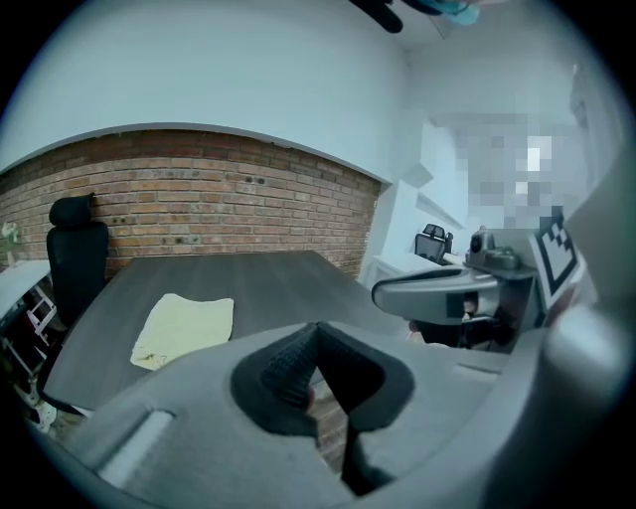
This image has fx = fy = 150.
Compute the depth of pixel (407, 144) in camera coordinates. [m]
Around 1.013 m.
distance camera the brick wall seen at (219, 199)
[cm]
About 71.3 cm.
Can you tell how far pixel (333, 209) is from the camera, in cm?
It's roughly 113.3 cm from the lens.
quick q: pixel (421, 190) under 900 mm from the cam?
No.
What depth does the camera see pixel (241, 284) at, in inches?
Its depth is about 23.1 in.
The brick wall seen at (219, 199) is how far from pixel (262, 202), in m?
Looks like 0.251 m.
